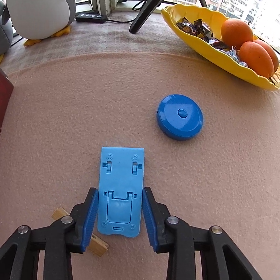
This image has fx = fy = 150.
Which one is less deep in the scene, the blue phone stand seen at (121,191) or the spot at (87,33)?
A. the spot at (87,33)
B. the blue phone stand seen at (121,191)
B
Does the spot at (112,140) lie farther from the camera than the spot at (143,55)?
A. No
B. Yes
A
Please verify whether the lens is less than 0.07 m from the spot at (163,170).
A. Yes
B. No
B
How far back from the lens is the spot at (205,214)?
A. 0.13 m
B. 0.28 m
A
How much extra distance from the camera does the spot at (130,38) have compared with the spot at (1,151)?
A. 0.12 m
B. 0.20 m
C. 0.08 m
C
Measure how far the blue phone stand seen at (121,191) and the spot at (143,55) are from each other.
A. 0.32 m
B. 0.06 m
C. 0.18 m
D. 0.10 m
C
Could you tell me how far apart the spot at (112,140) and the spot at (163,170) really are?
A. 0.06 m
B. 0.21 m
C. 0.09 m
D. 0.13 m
A
